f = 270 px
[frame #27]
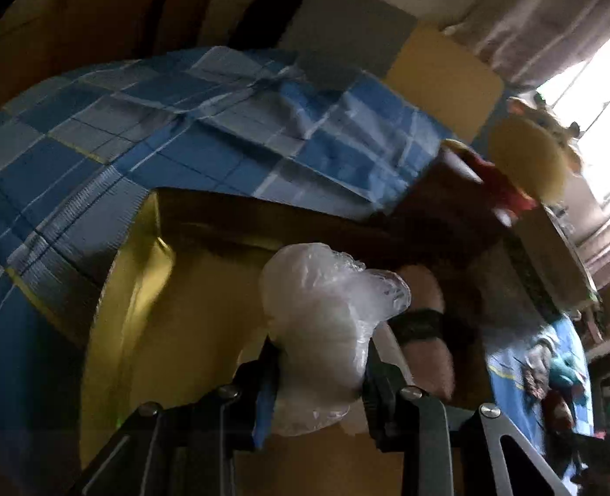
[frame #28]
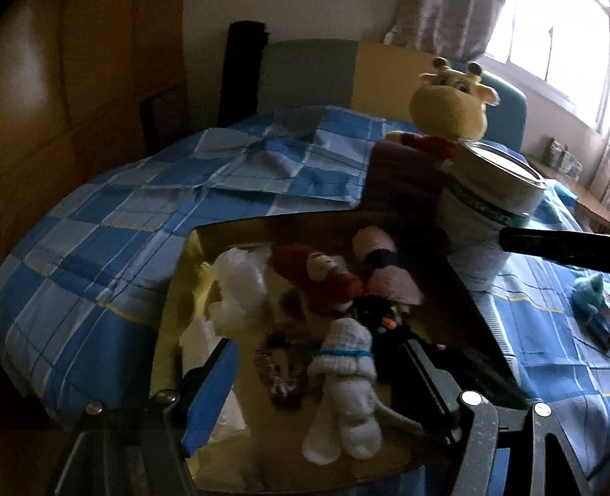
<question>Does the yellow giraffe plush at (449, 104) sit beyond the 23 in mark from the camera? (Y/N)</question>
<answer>N</answer>
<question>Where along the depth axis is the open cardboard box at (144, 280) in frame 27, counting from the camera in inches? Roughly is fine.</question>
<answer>It's roughly 7 in from the lens.</answer>
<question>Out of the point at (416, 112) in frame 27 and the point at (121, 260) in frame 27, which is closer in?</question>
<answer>The closer one is the point at (121, 260) in frame 27.</answer>
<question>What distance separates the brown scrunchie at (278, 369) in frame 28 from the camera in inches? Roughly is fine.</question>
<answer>8 in, roughly.</answer>
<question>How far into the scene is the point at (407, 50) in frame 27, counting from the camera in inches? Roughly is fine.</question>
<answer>Looks like 26 in.</answer>
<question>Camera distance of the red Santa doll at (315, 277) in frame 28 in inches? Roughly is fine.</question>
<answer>About 9 in.</answer>
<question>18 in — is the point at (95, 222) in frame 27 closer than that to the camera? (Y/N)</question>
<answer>Y</answer>
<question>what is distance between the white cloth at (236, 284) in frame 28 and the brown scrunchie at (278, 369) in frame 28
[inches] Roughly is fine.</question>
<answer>Close to 4 in.</answer>
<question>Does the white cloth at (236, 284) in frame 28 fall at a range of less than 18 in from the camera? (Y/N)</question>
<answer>Y</answer>
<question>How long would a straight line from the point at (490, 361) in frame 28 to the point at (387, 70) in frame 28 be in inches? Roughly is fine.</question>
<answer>I'd say 40 in.</answer>
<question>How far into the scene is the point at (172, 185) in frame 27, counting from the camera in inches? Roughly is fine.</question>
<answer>That's 10 in.</answer>
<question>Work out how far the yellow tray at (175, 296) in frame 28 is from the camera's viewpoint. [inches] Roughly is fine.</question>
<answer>The yellow tray at (175, 296) in frame 28 sits about 9 in away.</answer>
